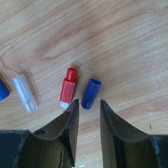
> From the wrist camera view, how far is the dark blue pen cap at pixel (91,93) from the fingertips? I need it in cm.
Roughly 1.1 centimetres.
